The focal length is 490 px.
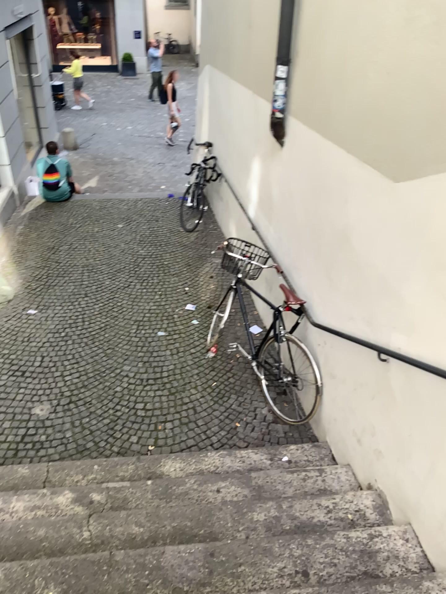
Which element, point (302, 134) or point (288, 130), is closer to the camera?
point (302, 134)

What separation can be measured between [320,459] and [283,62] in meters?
2.87

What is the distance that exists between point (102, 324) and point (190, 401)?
137cm

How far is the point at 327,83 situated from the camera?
10.3 feet

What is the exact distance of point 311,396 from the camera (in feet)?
11.8

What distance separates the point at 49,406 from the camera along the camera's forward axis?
3.78m

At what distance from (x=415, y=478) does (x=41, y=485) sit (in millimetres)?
2086

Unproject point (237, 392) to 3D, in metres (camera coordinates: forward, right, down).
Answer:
(4.04, 0.12, 0.83)

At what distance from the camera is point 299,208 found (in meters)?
3.86

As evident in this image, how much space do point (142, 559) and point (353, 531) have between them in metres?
1.01

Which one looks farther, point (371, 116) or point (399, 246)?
point (371, 116)

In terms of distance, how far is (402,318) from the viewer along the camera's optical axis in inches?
95.0

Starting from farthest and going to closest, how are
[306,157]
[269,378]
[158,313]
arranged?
[158,313] → [269,378] → [306,157]

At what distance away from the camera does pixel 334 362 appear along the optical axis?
129 inches

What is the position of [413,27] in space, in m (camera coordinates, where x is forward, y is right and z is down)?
(2.16, 0.84, -1.16)

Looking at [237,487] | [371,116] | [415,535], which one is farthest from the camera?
[237,487]

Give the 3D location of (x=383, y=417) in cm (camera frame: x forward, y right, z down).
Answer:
(262, 86, 68)

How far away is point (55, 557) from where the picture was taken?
2.17m

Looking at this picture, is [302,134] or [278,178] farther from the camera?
[278,178]

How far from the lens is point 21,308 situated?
4.95 metres

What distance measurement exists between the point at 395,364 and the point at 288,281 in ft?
6.15

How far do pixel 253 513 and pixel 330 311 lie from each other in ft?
4.59

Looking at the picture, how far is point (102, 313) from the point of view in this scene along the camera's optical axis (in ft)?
16.2
